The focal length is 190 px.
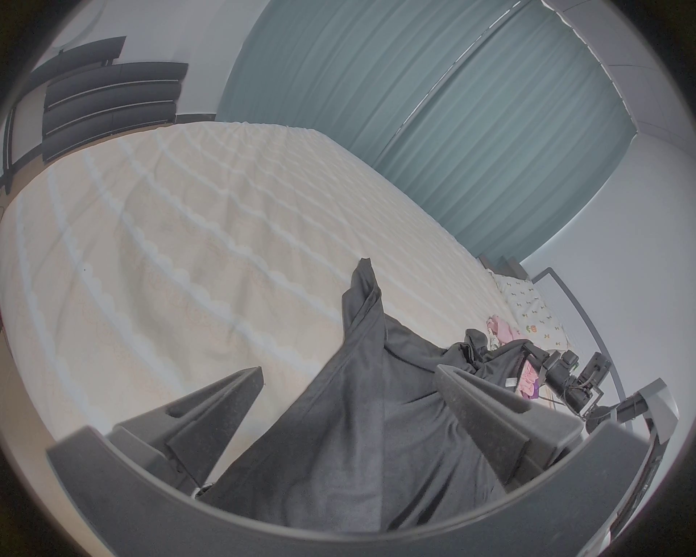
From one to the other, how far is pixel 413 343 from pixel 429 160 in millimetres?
1463

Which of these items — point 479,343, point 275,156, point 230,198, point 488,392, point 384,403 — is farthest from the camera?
point 275,156

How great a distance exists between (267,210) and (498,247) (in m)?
1.948

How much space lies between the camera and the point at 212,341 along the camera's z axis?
0.142 m

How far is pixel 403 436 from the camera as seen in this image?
173 millimetres

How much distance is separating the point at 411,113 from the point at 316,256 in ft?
4.811

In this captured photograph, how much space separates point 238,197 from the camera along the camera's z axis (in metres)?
0.269

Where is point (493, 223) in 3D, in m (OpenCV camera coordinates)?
(1.272, -0.471, 1.341)

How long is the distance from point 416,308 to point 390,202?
0.556 meters

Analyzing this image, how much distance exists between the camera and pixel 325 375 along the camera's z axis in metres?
0.178

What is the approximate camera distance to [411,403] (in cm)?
20.6

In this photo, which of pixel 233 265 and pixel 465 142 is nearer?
pixel 233 265

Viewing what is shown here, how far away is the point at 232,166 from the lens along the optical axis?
0.312 m

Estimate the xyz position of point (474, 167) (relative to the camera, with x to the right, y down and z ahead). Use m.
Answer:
(0.974, -0.845, 1.137)

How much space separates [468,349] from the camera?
36.2 centimetres

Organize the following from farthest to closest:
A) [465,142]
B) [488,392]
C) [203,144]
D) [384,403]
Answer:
[465,142], [203,144], [384,403], [488,392]

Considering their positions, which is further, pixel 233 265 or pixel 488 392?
pixel 233 265

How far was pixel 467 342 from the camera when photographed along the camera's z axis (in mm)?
380

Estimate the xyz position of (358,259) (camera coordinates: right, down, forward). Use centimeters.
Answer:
(2.1, -3.4, 35.0)

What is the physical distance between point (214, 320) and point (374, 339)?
0.183 metres

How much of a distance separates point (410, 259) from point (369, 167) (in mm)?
852

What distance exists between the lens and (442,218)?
4.763ft

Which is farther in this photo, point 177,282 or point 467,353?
point 467,353
